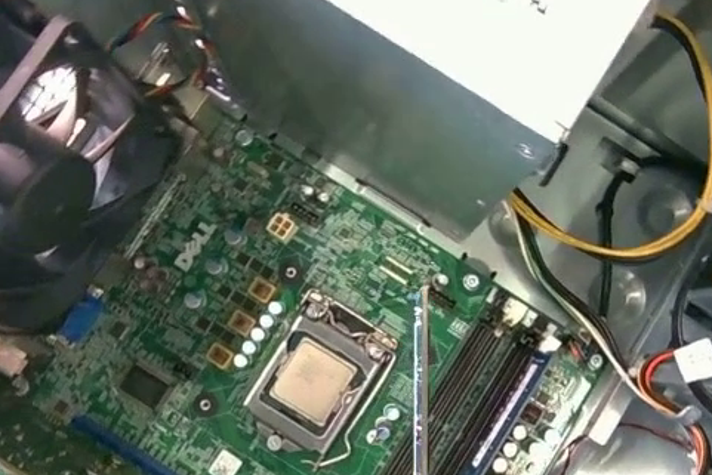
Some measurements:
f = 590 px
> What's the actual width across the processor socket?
50 millimetres.
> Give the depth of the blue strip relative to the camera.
261 millimetres.
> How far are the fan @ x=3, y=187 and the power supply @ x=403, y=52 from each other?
119 millimetres.
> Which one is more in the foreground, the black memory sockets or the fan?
The fan.
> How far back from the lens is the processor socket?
277 millimetres.
